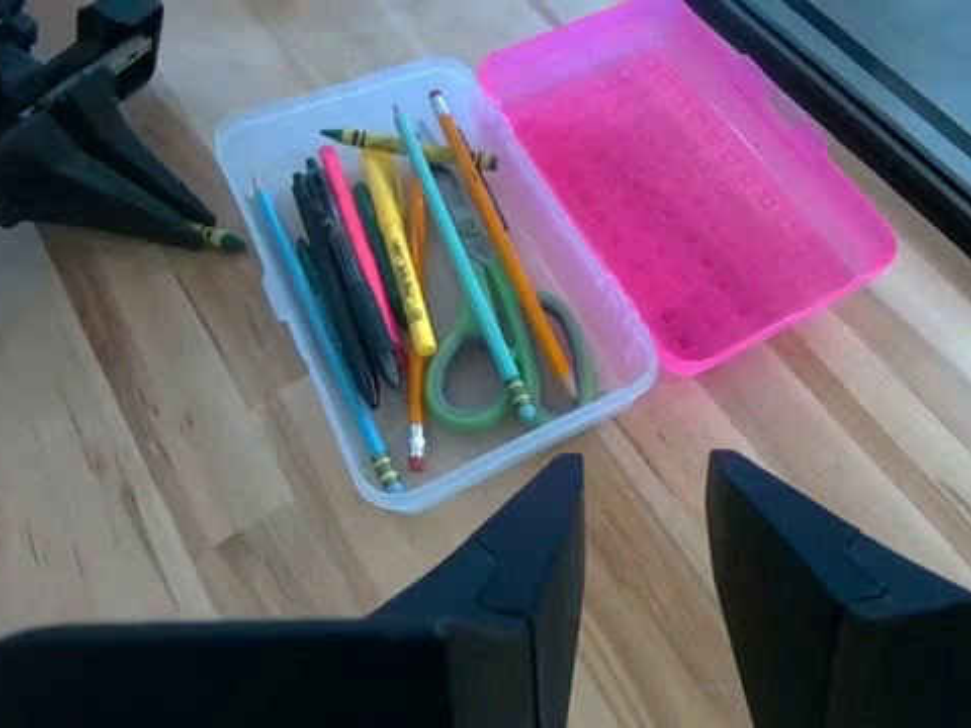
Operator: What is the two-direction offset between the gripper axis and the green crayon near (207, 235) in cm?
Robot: left 18.9, up 0.5
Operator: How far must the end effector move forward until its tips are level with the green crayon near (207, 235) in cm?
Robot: 22.0
